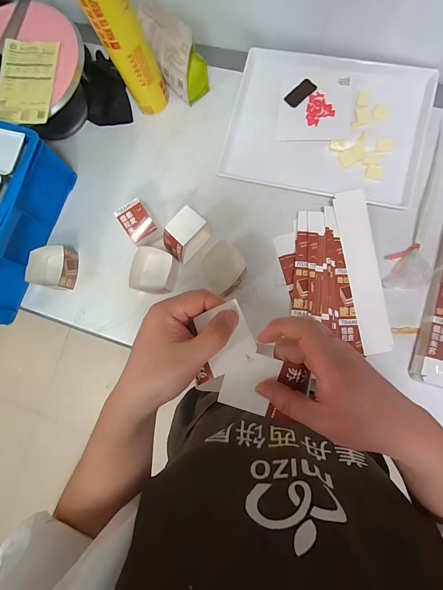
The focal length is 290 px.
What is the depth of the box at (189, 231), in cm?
65.8
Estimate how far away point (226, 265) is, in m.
0.631
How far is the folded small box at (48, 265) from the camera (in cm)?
70.1
